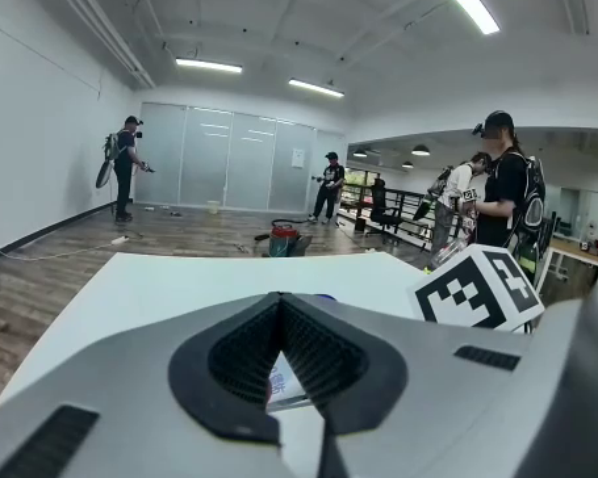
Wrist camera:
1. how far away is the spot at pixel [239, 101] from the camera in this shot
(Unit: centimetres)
Around 368.1 centimetres.
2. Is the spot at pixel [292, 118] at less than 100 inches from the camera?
No.
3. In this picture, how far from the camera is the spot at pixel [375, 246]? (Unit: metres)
Around 3.310 metres.
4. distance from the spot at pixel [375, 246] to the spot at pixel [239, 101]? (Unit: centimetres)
Around 417.2 centimetres.
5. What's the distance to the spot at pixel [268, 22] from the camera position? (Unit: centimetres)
Around 212.8 centimetres.
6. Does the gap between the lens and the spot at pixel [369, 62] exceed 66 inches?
Yes.
